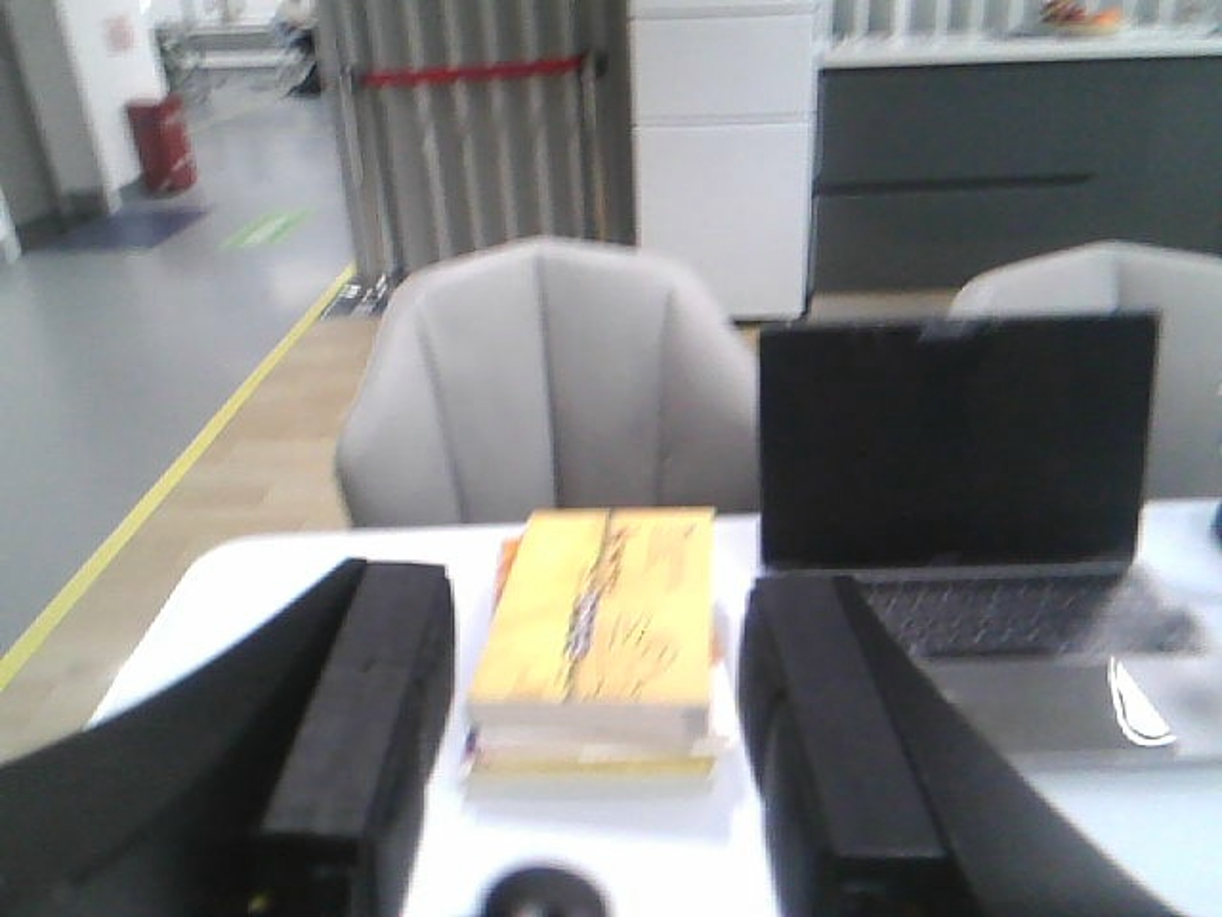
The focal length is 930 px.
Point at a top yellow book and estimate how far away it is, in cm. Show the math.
Position in the image: (596, 654)
Edge pixels: (493, 620), (711, 626)
Apparent size = √((711 − 493)² + (626 − 620)²) = 218 px
Real size ≈ 14.6 cm
Depth = focal length × real size ÷ apparent size = 930 × 14.6 ÷ 218 = 62.3 cm
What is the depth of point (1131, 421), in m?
0.725
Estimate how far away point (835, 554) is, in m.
0.756
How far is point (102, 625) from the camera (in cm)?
204.6
